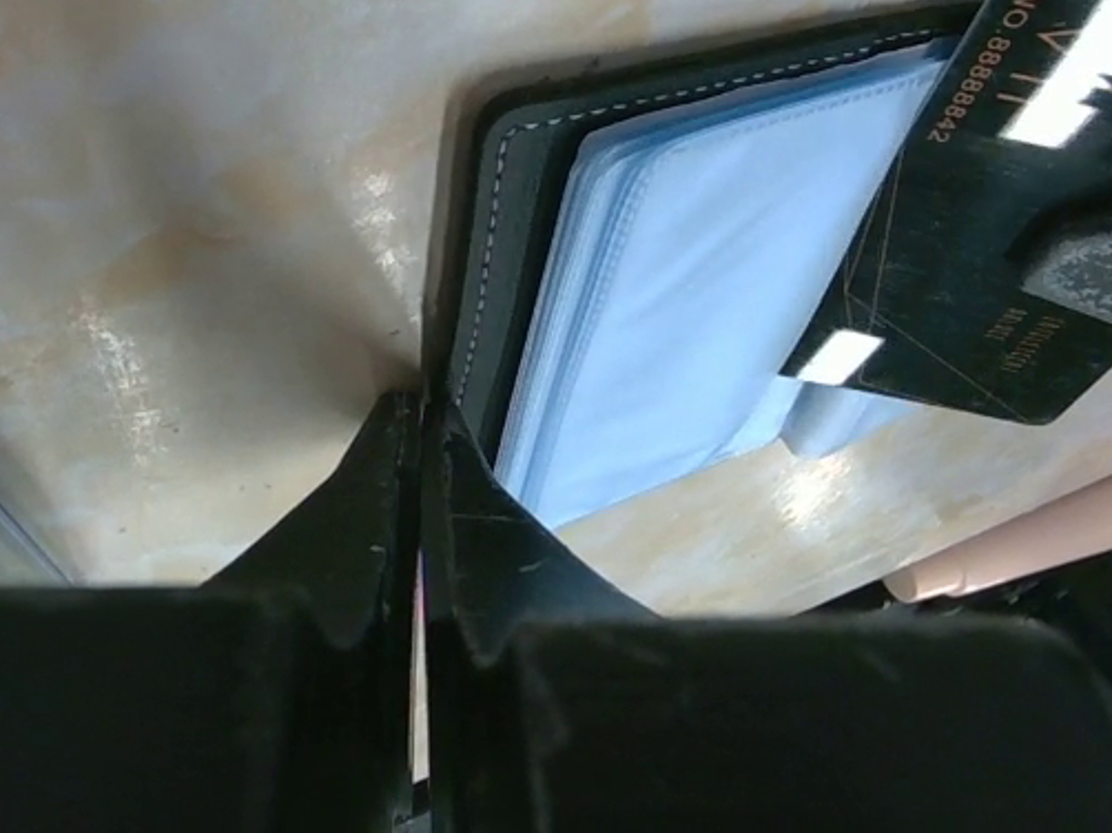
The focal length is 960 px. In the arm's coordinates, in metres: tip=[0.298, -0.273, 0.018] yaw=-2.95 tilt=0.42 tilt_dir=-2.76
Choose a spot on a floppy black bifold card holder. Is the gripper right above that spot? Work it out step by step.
Floppy black bifold card holder: at (534, 122)
Going straight down, the gripper lands at: (407, 408)
Error right in the image: about 0.012 m
Error up in the image: about 0.056 m
Image right, in the arm's axes = (cos(yaw), sin(yaw)) = (cos(-2.95), sin(-2.95)) = (-0.982, -0.190)
Image up, in the arm's axes = (-sin(yaw), cos(yaw)) = (0.190, -0.982)
Move = error right * image right + error up * image up = 0.012 * (-0.982, -0.190) + 0.056 * (0.190, -0.982) = (-0.001, -0.057) m
Target = tip + move = (0.298, -0.273) + (-0.001, -0.057) = (0.297, -0.330) m
Length of the move = sqrt((-0.001)^2 + (-0.057)^2) = 0.057 m
Lined up (within 0.02 m)? 0.057 >= 0.02, so no
